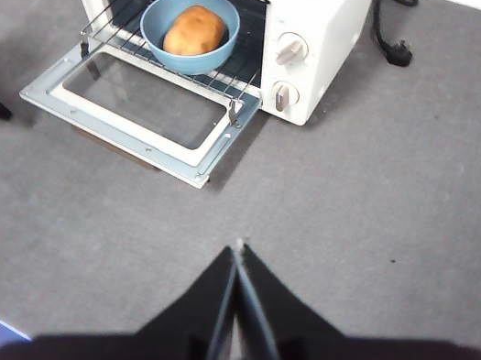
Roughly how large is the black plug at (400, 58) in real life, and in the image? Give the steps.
True span ~ 3.8 cm
Edges: (393, 45), (405, 66)
Span in pixels = sqrt((405 - 393)**2 + (66 - 45)**2) = 24 px
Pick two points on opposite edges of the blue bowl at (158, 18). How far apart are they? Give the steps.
True span ~ 11.7 cm
Edges: (142, 32), (237, 32)
Span in pixels = 237 - 142 = 95 px
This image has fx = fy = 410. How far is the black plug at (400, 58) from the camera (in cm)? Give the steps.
Depth = focal length * true span / span in pixels = 410 * 3.8 / 24 = 64.9 cm
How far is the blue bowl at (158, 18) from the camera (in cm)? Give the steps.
Depth = focal length * true span / span in pixels = 410 * 11.7 / 95 = 50.5 cm
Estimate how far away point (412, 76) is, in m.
0.649
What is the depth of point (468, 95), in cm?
63.0
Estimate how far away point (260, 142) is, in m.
0.581
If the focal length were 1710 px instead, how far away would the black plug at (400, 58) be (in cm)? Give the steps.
Depth = focal length * true span / span in pixels = 1710 * 3.8 / 24 = 270.8 cm
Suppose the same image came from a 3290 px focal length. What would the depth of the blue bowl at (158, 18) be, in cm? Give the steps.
Depth = focal length * true span / span in pixels = 3290 * 11.7 / 95 = 405.2 cm
